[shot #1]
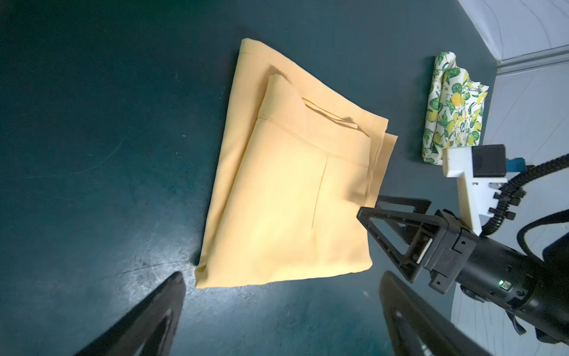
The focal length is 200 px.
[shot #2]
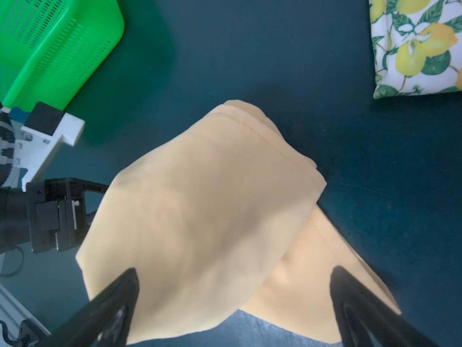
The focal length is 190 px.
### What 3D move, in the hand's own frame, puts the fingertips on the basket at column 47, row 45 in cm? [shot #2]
Roughly 28.9 centimeters left, 11.2 centimeters up and 29.8 centimeters forward.

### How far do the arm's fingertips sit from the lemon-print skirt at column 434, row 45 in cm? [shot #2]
I'd put it at 21.6 centimeters.

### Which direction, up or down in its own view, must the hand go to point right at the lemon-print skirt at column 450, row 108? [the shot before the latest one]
Up, toward the lemon-print skirt at column 450, row 108.

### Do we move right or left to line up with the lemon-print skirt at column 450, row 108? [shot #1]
Right, no doubt.

